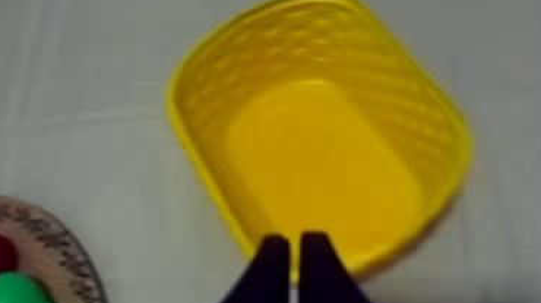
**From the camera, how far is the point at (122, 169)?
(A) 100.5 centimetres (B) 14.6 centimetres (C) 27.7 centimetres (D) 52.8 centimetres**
(D)

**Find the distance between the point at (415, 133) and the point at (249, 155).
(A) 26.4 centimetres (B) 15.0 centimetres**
(B)

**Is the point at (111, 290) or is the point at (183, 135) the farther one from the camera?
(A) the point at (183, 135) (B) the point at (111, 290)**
(B)

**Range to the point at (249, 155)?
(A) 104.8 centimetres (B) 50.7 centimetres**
(B)

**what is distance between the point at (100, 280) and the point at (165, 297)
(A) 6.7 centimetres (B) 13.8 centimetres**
(A)

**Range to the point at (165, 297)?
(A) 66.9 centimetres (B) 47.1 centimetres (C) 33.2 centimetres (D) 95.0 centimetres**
(B)

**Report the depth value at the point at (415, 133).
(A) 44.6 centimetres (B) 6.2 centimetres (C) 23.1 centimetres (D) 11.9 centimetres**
(A)

